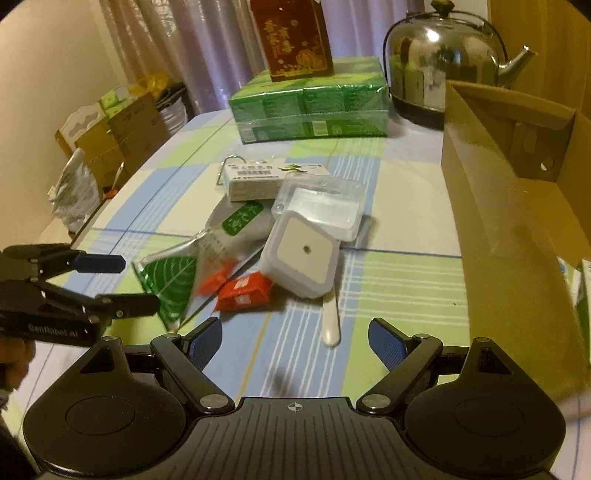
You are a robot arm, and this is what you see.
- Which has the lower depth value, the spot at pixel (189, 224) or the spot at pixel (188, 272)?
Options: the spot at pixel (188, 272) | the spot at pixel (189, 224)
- the spot at pixel (188, 272)
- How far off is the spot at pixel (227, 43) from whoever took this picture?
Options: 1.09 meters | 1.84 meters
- 1.09 meters
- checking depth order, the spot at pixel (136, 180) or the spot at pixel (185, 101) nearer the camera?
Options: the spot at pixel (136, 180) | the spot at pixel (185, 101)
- the spot at pixel (136, 180)
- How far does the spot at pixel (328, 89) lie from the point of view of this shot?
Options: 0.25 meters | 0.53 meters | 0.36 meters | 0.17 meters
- 0.36 meters
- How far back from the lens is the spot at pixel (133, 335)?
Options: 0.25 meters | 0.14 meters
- 0.25 meters
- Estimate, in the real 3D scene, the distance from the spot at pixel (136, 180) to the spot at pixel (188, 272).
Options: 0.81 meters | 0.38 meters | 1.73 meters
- 0.38 meters
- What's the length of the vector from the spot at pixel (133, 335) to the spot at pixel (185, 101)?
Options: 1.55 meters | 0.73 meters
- 1.55 meters
